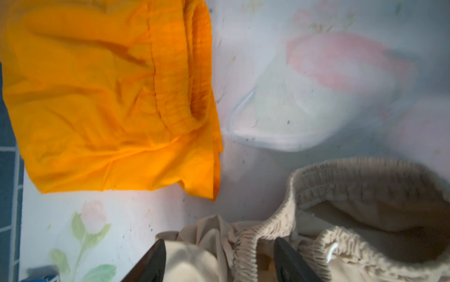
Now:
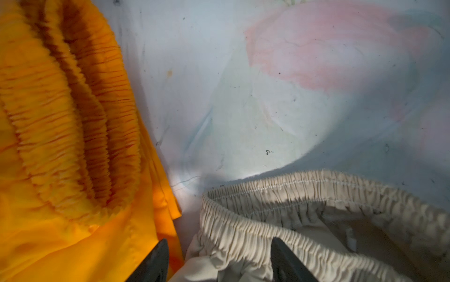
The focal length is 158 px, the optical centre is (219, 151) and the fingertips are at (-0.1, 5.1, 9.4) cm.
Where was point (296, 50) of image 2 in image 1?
[319, 60]
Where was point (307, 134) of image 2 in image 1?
[318, 115]
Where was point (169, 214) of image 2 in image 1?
[217, 147]
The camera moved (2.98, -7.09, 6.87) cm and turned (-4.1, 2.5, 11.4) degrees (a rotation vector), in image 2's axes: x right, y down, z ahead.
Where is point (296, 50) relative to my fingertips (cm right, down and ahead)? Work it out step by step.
Same point in image 1: (319, 60)
Lens distortion: small
With the camera's turn undone = (319, 60) rotated by (4.1, -2.5, -11.4) degrees = (293, 29)
Shift in y = 29 - 50 = -21 px
Pixels from centre = 29 - 151 = -122 px
Depth = (focal length * move down - pixels from centre * move ahead) / shift = (158 * (-7.09) - (-122) * 6.87) / (-21) = (-1120.22 - (-838.14)) / (-21) = -282.08 / (-21) = 13.4 cm
Right of the camera: about 6.5 cm
Down from the camera: about -8.0 cm
Offset = (right, down, depth) - fingertips = (6.5, -8.0, 13.4) - (-0.1, 5.1, 9.4) = (6.6, -13.1, 4.0) cm
If I closed now, would that point be between the fingertips? no
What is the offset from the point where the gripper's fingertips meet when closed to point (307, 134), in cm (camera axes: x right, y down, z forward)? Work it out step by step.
Same point in image 1: (318, 115)
Lens distortion: small
With the camera's turn undone = (318, 115) rotated by (4.1, -2.5, -11.4) degrees = (301, 86)
Shift in y = 86 - 134 = -48 px
Pixels from centre = 86 - 151 = -65 px
Depth = (focal length * move down - pixels from centre * move ahead) / shift = (158 * (-7.09) - (-65) * 6.87) / (-48) = (-1120.22 - (-446.55)) / (-48) = -673.67 / (-48) = 14.0 cm
Right of the camera = (x - centre x) * depth / focal length = (307 - 219) * 14.0 / 158 = 7.8 cm
Down from the camera = (y - centre y) * depth / focal length = (134 - 151) * 14.0 / 158 = -1.5 cm
Offset = (right, down, depth) - fingertips = (7.8, -1.5, 14.0) - (-0.1, 5.1, 9.4) = (7.9, -6.6, 4.6) cm
If I closed now, would that point be between the fingertips? no
